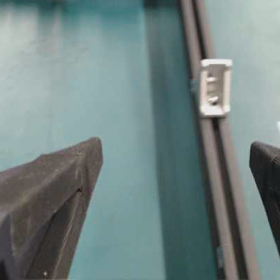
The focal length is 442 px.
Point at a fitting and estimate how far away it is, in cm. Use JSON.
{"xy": [215, 87], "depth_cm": 30.8}
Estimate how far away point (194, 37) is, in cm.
34.5
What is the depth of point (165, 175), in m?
0.308
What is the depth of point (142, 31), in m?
0.392
